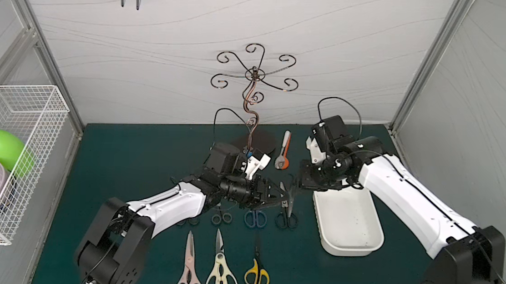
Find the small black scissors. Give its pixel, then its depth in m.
(227, 217), 0.990 m
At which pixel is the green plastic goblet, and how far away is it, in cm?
(18, 159), 62.7 cm
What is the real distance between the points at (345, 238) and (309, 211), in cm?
12.6
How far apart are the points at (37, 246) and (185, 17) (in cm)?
80.5
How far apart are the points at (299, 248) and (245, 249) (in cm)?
15.5
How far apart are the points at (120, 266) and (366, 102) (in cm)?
103.6
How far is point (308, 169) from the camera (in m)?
0.769
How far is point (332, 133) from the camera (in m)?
0.667
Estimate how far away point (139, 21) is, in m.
0.954
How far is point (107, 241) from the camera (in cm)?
53.0
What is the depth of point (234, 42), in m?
1.005
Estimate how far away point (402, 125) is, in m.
1.235
